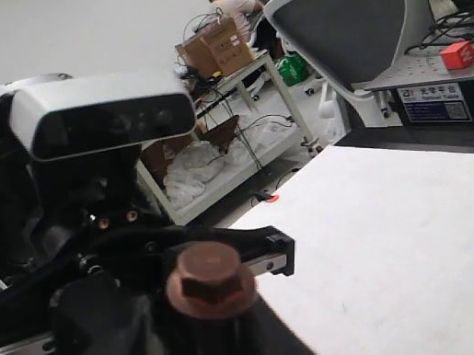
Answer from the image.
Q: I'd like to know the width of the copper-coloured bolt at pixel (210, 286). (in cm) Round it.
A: 2 centimetres
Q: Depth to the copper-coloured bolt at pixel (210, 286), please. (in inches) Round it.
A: 3 inches
